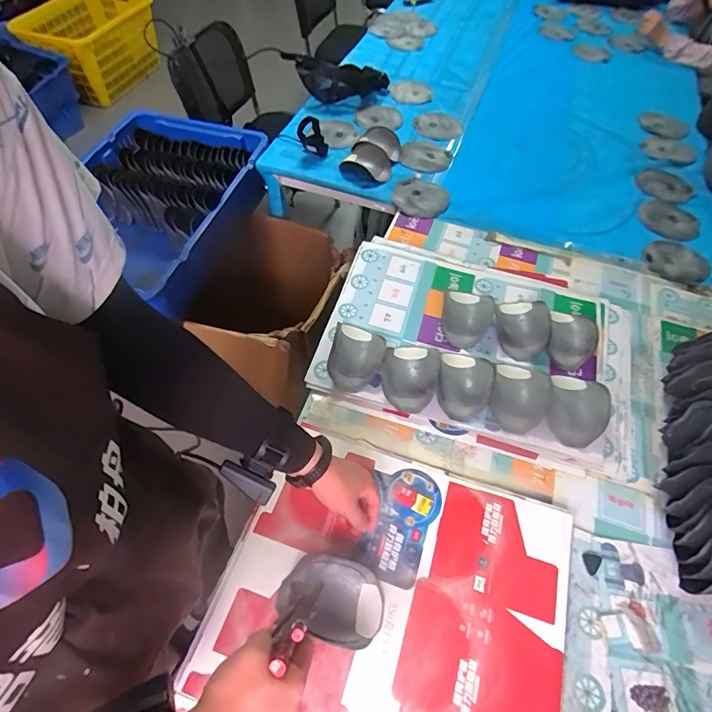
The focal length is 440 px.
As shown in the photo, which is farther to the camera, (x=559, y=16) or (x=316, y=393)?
(x=559, y=16)

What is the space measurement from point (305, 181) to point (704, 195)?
1.143 metres

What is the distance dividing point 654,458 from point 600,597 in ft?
0.912

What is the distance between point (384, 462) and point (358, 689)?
306 millimetres

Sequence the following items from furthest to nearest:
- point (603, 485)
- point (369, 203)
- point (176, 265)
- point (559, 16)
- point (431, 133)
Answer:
point (559, 16)
point (431, 133)
point (369, 203)
point (176, 265)
point (603, 485)

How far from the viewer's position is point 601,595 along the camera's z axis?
2.128ft

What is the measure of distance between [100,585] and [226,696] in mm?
138

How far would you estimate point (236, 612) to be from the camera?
606 mm

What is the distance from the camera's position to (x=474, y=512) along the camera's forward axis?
2.280 feet

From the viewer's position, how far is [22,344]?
25.2 centimetres

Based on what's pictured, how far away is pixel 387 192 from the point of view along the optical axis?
116.4 cm

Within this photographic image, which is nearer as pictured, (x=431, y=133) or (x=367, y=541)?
(x=367, y=541)

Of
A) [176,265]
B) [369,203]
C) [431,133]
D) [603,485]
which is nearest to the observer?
[603,485]

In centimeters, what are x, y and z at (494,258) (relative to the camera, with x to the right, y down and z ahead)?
(33.2, -23.4, 105.5)

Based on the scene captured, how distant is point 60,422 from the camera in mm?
281

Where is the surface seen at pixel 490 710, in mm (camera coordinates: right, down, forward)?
(171, 451, 561)

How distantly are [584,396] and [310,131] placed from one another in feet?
3.206

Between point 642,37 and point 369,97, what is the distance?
1.409 meters

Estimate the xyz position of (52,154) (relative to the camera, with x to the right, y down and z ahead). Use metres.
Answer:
(-0.203, -0.135, 0.295)

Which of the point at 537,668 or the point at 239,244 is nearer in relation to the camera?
the point at 537,668

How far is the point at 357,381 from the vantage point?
817 mm

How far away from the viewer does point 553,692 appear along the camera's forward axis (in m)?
0.573

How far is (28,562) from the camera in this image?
0.240 m
